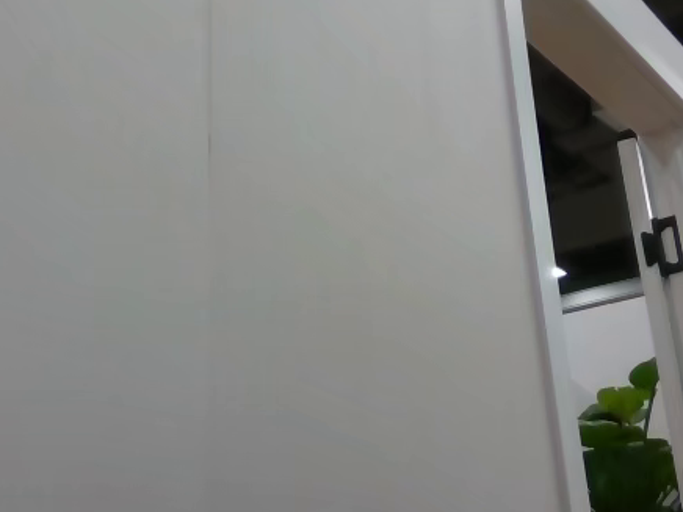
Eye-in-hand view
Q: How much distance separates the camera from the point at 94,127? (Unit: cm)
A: 64.7 centimetres
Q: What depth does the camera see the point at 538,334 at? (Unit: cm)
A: 116.9 centimetres
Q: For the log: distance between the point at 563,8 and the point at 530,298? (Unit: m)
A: 0.566 metres
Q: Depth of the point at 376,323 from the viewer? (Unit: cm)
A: 88.6 centimetres
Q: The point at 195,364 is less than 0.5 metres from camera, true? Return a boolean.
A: false
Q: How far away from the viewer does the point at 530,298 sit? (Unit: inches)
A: 46.1 inches
